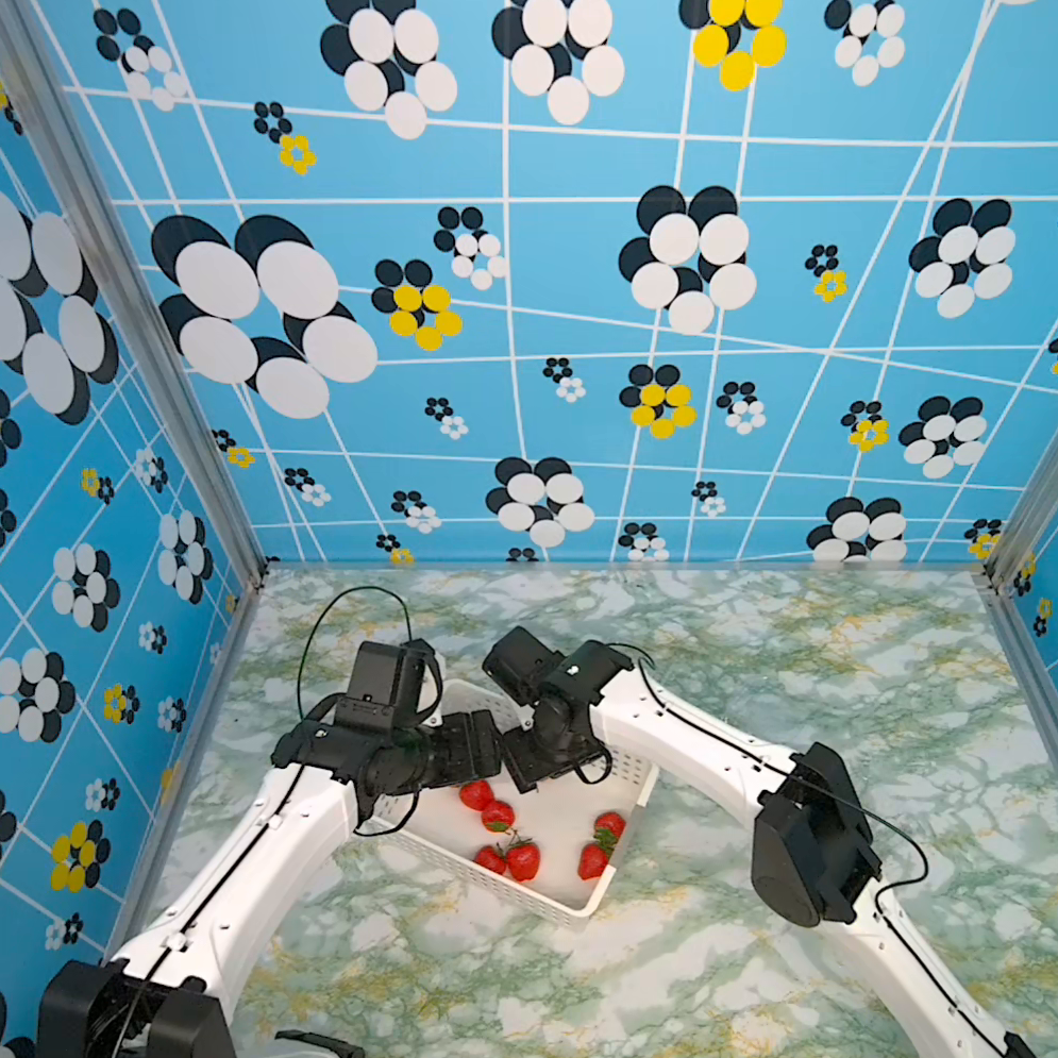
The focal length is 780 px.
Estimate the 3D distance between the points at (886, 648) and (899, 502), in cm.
22.7
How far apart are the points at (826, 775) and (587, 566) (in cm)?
71.3
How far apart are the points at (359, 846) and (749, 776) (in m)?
0.536
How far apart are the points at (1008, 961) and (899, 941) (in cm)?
31.7
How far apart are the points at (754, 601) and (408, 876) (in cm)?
63.6
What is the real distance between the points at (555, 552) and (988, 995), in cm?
81.6
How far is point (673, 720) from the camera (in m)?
0.662
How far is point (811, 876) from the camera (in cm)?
59.8
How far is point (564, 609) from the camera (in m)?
1.181
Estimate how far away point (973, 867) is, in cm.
91.8
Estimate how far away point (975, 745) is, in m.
1.022
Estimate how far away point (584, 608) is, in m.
1.180
